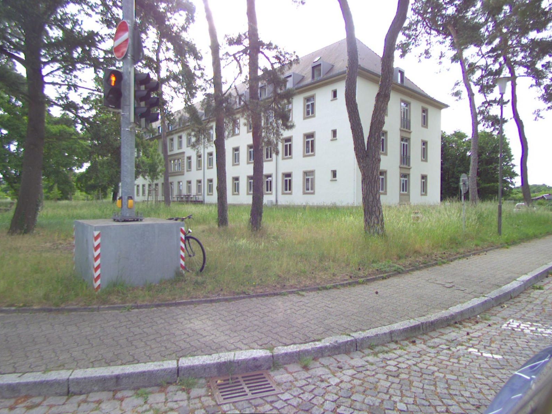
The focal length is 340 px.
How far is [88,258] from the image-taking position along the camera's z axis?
16.1 feet

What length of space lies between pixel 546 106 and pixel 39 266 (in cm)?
3652

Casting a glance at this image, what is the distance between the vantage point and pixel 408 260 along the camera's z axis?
7.60 m

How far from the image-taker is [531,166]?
103ft

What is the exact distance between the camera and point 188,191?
50916 mm

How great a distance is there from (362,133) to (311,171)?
982 inches

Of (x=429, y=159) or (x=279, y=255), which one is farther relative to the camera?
(x=429, y=159)

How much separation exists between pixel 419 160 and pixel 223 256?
3400 cm

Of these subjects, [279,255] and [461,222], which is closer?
[279,255]

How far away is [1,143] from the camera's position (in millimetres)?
36125

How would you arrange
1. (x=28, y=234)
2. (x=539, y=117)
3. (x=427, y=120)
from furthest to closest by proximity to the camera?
(x=427, y=120) → (x=539, y=117) → (x=28, y=234)

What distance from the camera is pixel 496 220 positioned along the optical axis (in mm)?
13609

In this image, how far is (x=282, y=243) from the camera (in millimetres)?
9560

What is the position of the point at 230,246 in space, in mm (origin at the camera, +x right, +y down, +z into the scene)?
(-1081, 911, 8095)

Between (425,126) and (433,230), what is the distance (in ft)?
102

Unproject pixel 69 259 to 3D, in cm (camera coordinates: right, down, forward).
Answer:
(-357, 87, 568)

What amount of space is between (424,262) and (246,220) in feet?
20.7

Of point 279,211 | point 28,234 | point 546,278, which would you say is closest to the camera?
point 546,278

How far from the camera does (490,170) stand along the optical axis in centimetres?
7888

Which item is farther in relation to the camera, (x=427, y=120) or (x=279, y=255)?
(x=427, y=120)

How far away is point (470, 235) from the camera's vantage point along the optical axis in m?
11.2

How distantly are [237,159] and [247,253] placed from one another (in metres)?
34.8

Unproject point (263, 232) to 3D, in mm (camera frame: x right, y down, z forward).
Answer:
(-469, 860, 11926)
